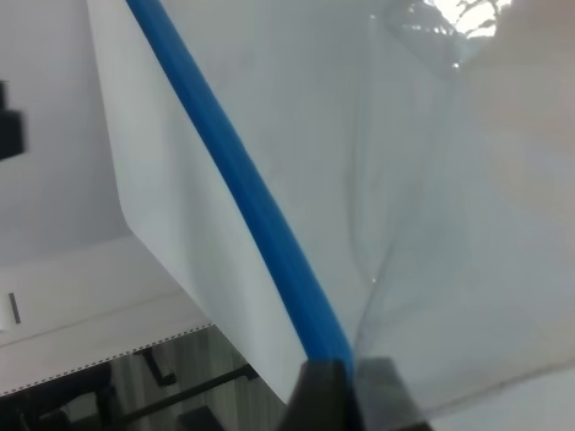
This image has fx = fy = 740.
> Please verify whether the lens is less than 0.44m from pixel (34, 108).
nope
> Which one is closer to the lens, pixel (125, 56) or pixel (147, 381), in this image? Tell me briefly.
Looks like pixel (125, 56).
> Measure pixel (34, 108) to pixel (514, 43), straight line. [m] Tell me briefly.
Just about 0.601m.
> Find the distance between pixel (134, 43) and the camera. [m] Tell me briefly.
Close to 0.598m.
